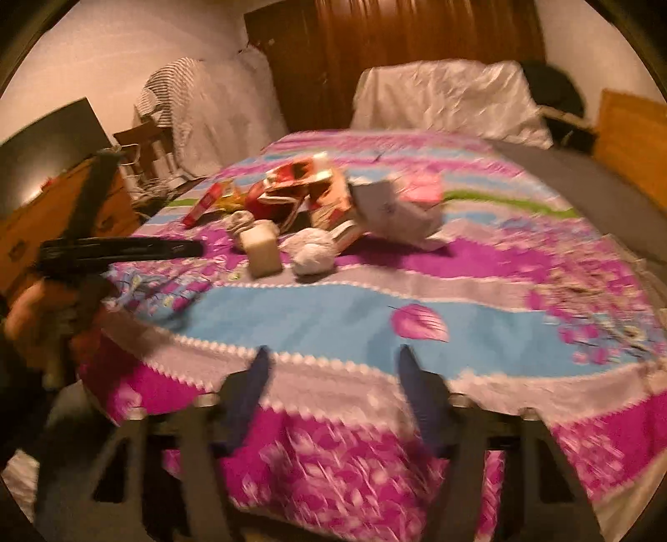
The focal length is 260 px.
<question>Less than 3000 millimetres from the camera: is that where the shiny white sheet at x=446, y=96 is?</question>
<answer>yes</answer>
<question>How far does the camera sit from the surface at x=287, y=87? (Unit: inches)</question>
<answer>85</answer>
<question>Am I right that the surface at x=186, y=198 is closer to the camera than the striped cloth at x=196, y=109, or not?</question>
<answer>yes</answer>
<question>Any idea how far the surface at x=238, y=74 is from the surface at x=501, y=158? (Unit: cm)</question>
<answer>223</answer>
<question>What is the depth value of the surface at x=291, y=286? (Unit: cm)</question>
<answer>23</answer>
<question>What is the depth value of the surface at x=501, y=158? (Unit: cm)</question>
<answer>62</answer>
